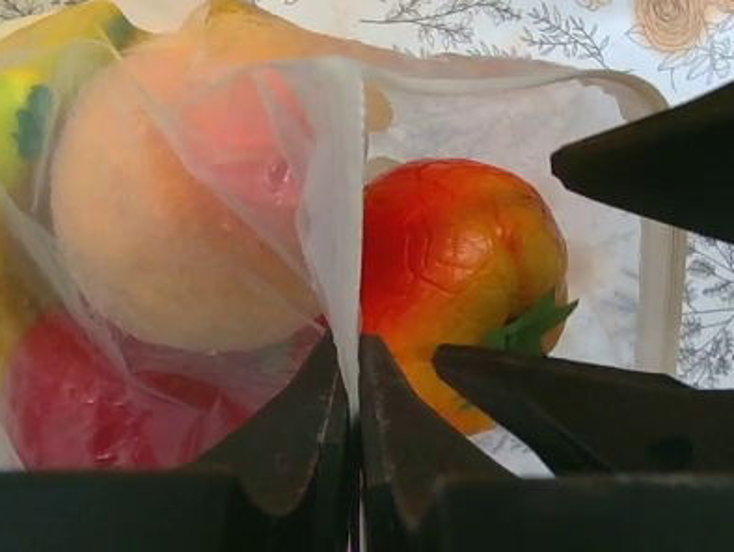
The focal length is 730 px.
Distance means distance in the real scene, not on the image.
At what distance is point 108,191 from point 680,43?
30.8 centimetres

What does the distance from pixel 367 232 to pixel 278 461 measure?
4.42 inches

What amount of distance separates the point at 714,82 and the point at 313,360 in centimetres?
33.1

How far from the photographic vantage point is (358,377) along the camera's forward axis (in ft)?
0.379

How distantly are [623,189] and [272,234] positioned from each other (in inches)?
3.44

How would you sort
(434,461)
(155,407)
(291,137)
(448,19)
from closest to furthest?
1. (434,461)
2. (291,137)
3. (155,407)
4. (448,19)

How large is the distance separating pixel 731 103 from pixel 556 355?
0.234 metres

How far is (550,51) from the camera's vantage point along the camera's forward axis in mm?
347

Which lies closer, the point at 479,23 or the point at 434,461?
the point at 434,461

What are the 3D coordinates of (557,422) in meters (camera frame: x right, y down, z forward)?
(0.033, 0.025, 0.128)

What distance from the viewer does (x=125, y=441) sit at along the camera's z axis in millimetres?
187

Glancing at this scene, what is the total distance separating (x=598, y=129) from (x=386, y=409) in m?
0.295

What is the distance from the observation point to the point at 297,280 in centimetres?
16.6

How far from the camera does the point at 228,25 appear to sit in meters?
0.178

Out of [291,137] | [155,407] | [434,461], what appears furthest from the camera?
[155,407]

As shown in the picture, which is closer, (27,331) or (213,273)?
(213,273)

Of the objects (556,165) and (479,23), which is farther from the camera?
(479,23)

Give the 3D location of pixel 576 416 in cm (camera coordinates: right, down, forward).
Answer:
(3.5, 2.4, 12.4)

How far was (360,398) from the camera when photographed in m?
0.106

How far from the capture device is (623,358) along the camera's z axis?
37.6 cm

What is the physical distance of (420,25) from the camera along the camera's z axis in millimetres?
331

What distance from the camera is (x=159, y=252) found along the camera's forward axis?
169mm

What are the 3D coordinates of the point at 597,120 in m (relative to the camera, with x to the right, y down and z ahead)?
(0.113, -0.077, 0.357)
